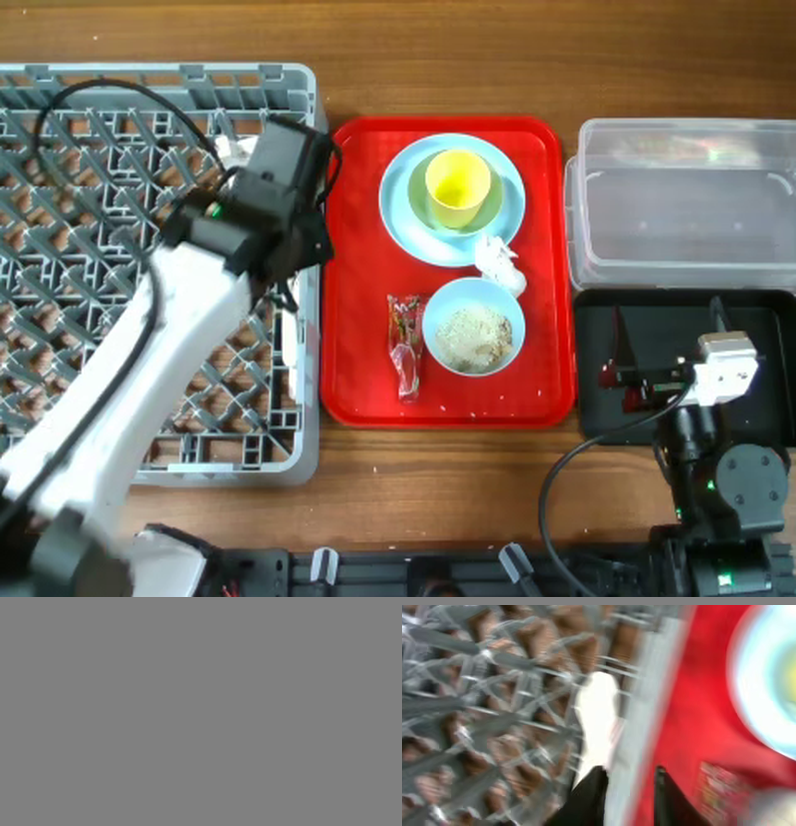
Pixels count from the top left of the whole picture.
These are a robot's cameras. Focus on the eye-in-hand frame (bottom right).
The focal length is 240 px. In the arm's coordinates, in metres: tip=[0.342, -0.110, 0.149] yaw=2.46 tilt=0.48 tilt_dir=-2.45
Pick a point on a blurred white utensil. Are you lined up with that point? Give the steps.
Blurred white utensil: at (596, 715)
Spot straight below the gripper: (614, 732)
Error right in the picture ≈ -0.016 m
Error up in the picture ≈ 0.015 m
Picture right, in the arm's axes = (cos(yaw), sin(yaw)) = (cos(2.46), sin(2.46)) = (-0.777, 0.630)
Picture up, in the arm's axes = (-sin(yaw), cos(yaw)) = (-0.630, -0.777)
Move = error right * picture right + error up * picture up = -0.016 * (-0.777, 0.630) + 0.015 * (-0.630, -0.777) = (0.003, -0.022) m
New position = tip + move = (0.342, -0.110) + (0.003, -0.022) = (0.345, -0.132) m
Distance to move = sqrt(0.003^2 + (-0.022)^2) = 0.022 m
Lined up (within 0.02 m)? 0.022 >= 0.02, so no
